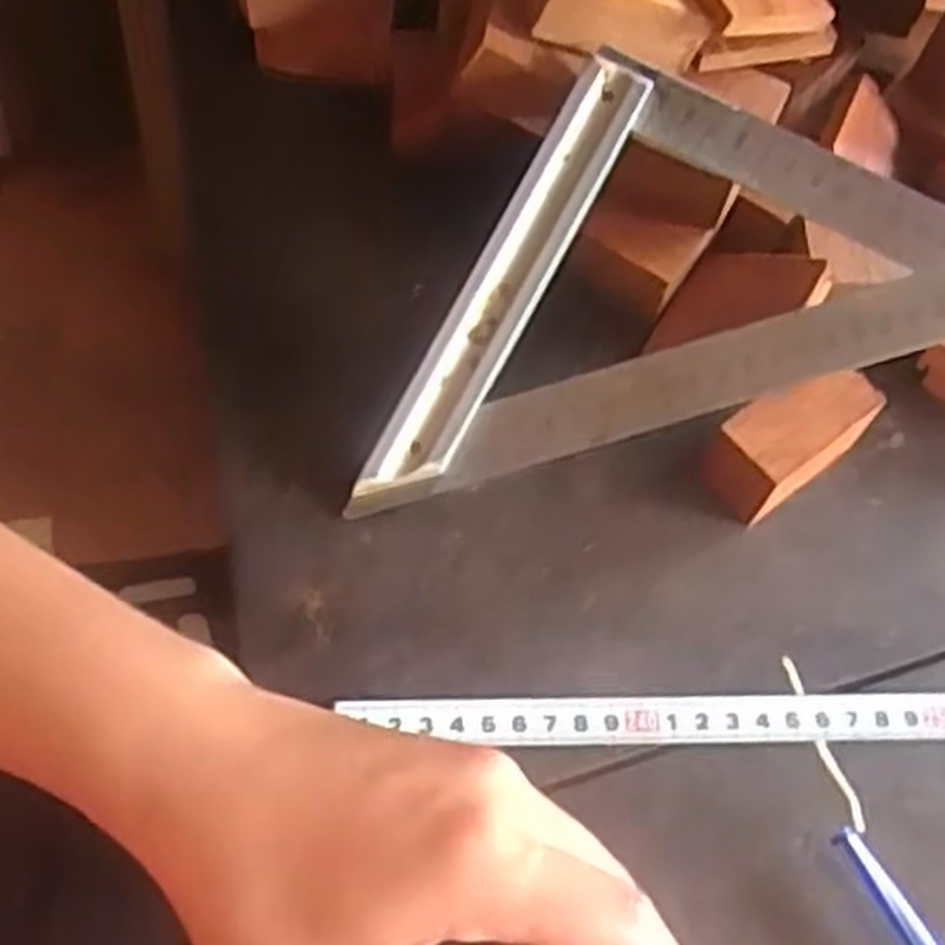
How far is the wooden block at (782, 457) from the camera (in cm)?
39.0
